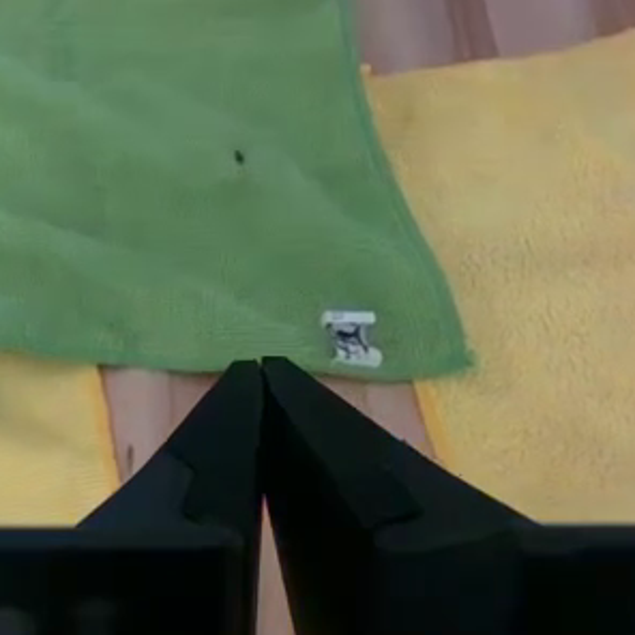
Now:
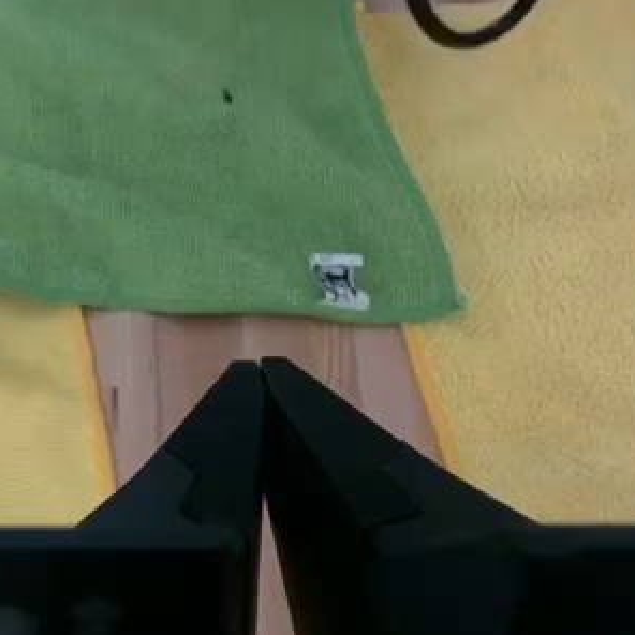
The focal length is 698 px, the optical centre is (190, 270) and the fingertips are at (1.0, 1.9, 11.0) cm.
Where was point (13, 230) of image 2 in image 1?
[30, 290]
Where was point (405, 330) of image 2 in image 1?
[417, 388]
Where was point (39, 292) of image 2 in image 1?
[56, 351]
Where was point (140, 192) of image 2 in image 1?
[154, 251]
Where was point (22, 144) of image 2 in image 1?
[38, 205]
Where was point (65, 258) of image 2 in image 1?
[81, 317]
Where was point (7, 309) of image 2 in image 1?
[24, 370]
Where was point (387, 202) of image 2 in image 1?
[397, 259]
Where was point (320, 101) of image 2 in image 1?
[329, 160]
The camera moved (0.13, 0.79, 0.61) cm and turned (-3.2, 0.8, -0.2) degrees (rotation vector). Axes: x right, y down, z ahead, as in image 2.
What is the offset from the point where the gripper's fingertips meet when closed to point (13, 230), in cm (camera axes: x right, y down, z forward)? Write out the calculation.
Match in image 1: (30, 290)
Lens distortion: small
With the camera's turn undone = (30, 290) rotated by (3.2, -0.8, 0.2) degrees = (20, 250)
Shift in y = 250 - 230 = 20 px
Pixels from centre = 250 - 270 = -20 px
Depth = (focal length * move down - pixels from centre * move ahead) / shift = (698 * 0.79 - (-20) * 0.61) / 20 = (551.42 - (-12.2)) / 20 = 563.62 / 20 = 28.2 cm
Right of the camera = (x - centre x) * depth / focal length = (13 - 190) * 28.2 / 698 = -7.2 cm
Down from the camera = (y - centre y) * depth / focal length = (230 - 270) * 28.2 / 698 = -1.6 cm
Offset = (right, down, depth) - fingertips = (-7.2, -1.6, 28.2) - (1.0, 1.9, 11.0) = (-8.2, -3.5, 17.2) cm
Between the fingers? no
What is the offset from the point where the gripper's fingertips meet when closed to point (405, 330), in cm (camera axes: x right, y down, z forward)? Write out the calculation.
Match in image 1: (417, 388)
Lens distortion: small
With the camera's turn undone = (417, 388) rotated by (3.2, -0.8, 0.2) degrees = (404, 349)
Shift in y = 349 - 330 = 19 px
Pixels from centre = 349 - 270 = 79 px
Depth = (focal length * move down - pixels from centre * move ahead) / shift = (698 * 0.79 - 79 * 0.61) / 19 = (551.42 - 48.19) / 19 = 503.23 / 19 = 26.5 cm
Right of the camera = (x - centre x) * depth / focal length = (405 - 190) * 26.5 / 698 = 8.2 cm
Down from the camera = (y - centre y) * depth / focal length = (330 - 270) * 26.5 / 698 = 2.3 cm
Offset = (right, down, depth) - fingertips = (8.2, 2.3, 26.5) - (1.0, 1.9, 11.0) = (7.2, 0.4, 15.5) cm
Between the fingers? no
